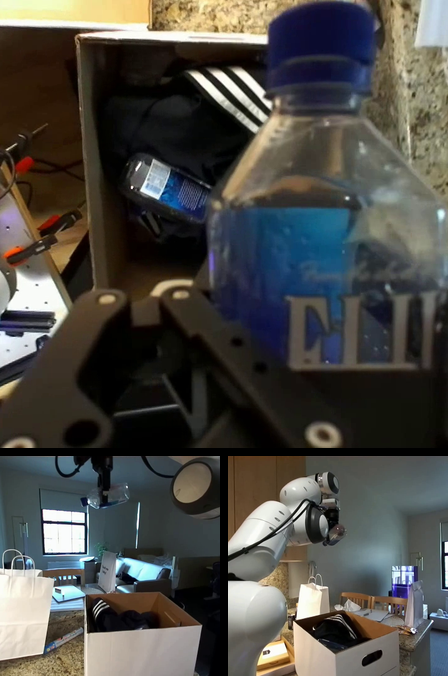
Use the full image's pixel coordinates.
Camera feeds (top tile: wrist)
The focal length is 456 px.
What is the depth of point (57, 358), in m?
0.097
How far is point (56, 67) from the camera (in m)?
1.534
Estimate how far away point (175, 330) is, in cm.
10.9
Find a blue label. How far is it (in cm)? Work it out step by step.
Position in the image: (170, 186)
Edges: (179, 210), (195, 180)
Span in pixels = √((195 − 179)² + (210 − 180)²) = 34 px
Actual span ≈ 4.9 cm
Depth = focal length × actual span ÷ span in pixels = 456 × 4.9 ÷ 34 = 65.7 cm
